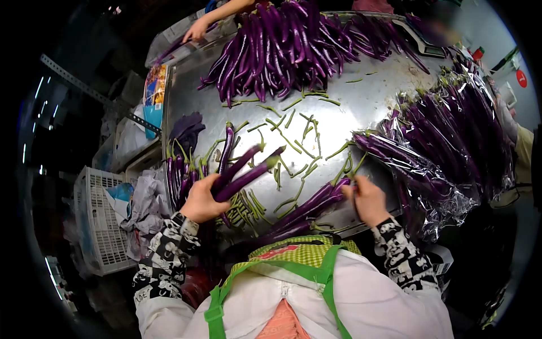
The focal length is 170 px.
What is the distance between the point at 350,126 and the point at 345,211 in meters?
0.297

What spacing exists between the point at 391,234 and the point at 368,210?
0.258 feet

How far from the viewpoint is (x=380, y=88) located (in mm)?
577

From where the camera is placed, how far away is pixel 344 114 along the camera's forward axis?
58.1 cm

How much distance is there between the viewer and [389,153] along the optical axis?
0.427m

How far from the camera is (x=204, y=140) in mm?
643

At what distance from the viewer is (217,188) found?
1.144 ft

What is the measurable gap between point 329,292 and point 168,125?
88.1 cm

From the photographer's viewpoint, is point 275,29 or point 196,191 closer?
point 196,191

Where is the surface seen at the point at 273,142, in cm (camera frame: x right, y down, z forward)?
(-2.5, -9.1, 59.2)

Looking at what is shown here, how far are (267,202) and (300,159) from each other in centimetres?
17.8

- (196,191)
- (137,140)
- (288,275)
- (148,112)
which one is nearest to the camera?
(288,275)

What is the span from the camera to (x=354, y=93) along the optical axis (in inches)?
23.07

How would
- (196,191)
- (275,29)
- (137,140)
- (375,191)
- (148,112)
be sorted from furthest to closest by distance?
(137,140), (148,112), (275,29), (375,191), (196,191)

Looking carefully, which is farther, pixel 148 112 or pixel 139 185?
pixel 148 112

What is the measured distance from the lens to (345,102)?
0.588 meters

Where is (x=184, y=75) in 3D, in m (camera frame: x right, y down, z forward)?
(-0.557, -0.540, 0.779)

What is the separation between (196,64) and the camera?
78.8 centimetres

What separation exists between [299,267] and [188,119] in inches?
27.12

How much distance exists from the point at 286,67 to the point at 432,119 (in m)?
0.508

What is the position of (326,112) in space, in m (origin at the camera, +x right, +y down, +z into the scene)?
(0.163, -0.206, 0.588)

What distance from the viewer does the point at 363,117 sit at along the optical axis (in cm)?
57.3

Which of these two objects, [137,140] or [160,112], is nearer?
[160,112]
